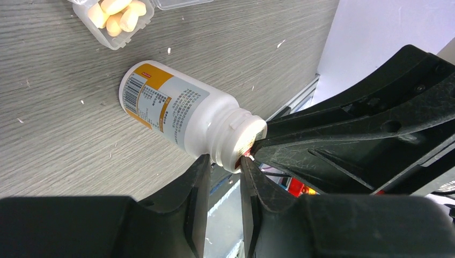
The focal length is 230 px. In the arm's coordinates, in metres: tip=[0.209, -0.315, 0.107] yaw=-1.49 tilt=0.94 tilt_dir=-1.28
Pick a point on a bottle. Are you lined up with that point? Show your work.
Bottle: at (177, 113)
Spot straight below the gripper: (131, 107)
Error right in the image ≈ -0.004 m
Error up in the image ≈ 0.023 m (measured parallel to the ground, though from here the point appears below the landing spot)
Image right, in the arm's axes = (cos(yaw), sin(yaw)) = (cos(-1.49), sin(-1.49)) = (0.081, -0.997)
Image up, in the arm's axes = (-sin(yaw), cos(yaw)) = (0.997, 0.081)
Move = error right × image right + error up × image up = -0.004 × (0.081, -0.997) + 0.023 × (0.997, 0.081) = (0.023, 0.006) m
Goal = tip + move = (0.209, -0.315) + (0.023, 0.006) = (0.232, -0.309) m
Length of the move = √(0.023² + 0.006²) = 0.024 m
Lined up (within 0.02 m)? 0.024 ≥ 0.02, so no
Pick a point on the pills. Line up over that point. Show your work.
Pills: at (115, 10)
Spot straight below the gripper: (131, 107)
Error right in the image ≈ -0.002 m
Error up in the image ≈ 0.076 m
Image right, in the arm's axes = (cos(yaw), sin(yaw)) = (cos(-1.49), sin(-1.49)) = (0.081, -0.997)
Image up, in the arm's axes = (-sin(yaw), cos(yaw)) = (0.997, 0.081)
Move = error right × image right + error up × image up = -0.002 × (0.081, -0.997) + 0.076 × (0.997, 0.081) = (0.076, 0.008) m
Goal = tip + move = (0.209, -0.315) + (0.076, 0.008) = (0.285, -0.307) m
Length of the move = √(0.076² + 0.008²) = 0.076 m
Lined up before moving (within 0.02 m)? 0.076 ≥ 0.02, so no
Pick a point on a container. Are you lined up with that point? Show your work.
Container: at (110, 33)
Spot straight below the gripper: (131, 107)
Error right in the image ≈ -0.007 m
Error up in the image ≈ 0.064 m
Image right, in the arm's axes = (cos(yaw), sin(yaw)) = (cos(-1.49), sin(-1.49)) = (0.081, -0.997)
Image up, in the arm's axes = (-sin(yaw), cos(yaw)) = (0.997, 0.081)
Move = error right × image right + error up × image up = -0.007 × (0.081, -0.997) + 0.064 × (0.997, 0.081) = (0.063, 0.012) m
Goal = tip + move = (0.209, -0.315) + (0.063, 0.012) = (0.272, -0.303) m
Length of the move = √(0.063² + 0.012²) = 0.064 m
Lined up (within 0.02 m)? 0.064 ≥ 0.02, so no
